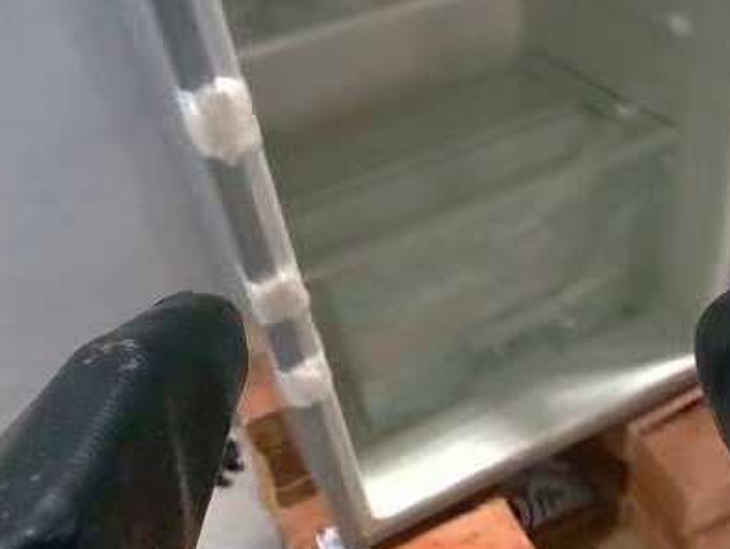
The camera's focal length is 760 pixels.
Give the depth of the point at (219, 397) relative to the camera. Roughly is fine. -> 4 in
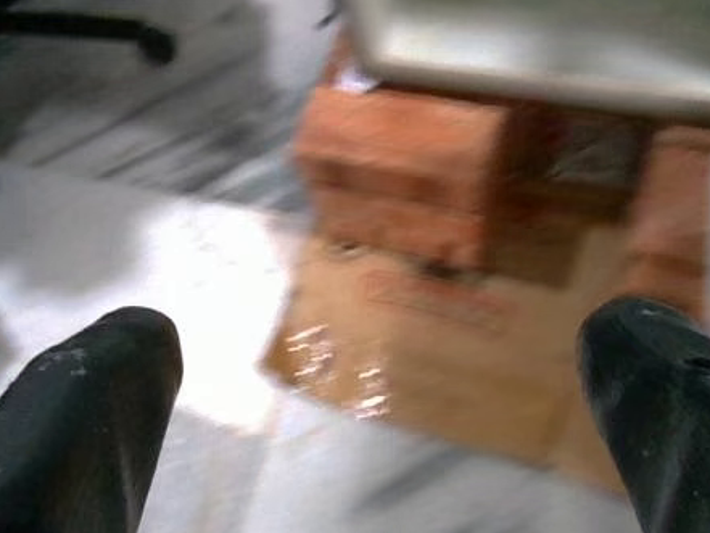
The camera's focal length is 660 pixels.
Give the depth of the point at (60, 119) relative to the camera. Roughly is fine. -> 40 in
